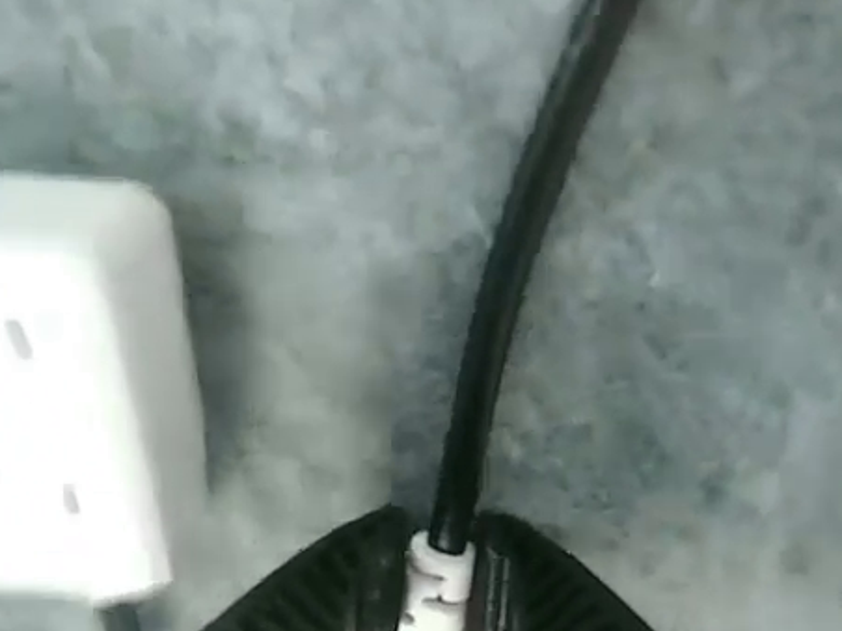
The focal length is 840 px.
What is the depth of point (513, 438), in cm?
12.3
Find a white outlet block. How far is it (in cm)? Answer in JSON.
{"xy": [43, 421], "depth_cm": 9.6}
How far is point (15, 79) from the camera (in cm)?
9.9
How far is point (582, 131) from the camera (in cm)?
9.6
